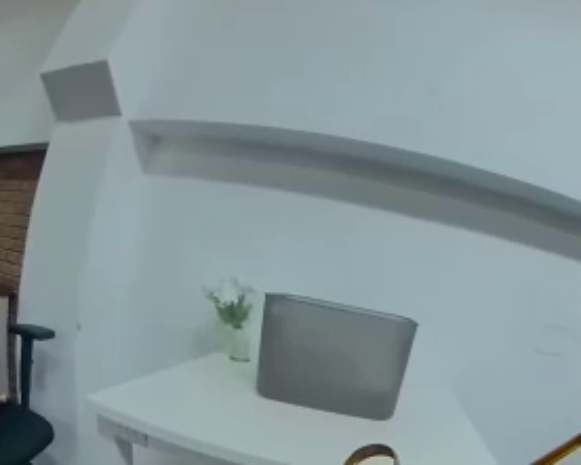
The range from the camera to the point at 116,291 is 127.2 cm.
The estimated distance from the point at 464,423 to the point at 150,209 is 131.9 cm.
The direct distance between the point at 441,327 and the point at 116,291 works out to 123.2 cm.
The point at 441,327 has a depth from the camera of 92.9 cm.
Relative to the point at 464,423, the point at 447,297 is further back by 34.8 cm.
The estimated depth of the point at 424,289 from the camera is 96.9 cm.
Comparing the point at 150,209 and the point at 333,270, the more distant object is the point at 150,209.
